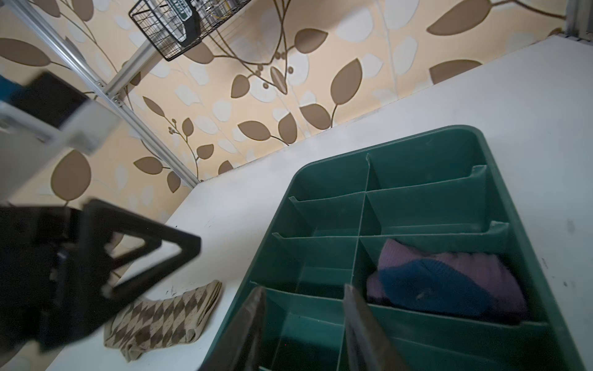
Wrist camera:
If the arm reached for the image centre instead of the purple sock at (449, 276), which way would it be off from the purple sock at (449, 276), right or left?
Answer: Left.
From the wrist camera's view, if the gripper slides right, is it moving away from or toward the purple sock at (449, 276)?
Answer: Toward.
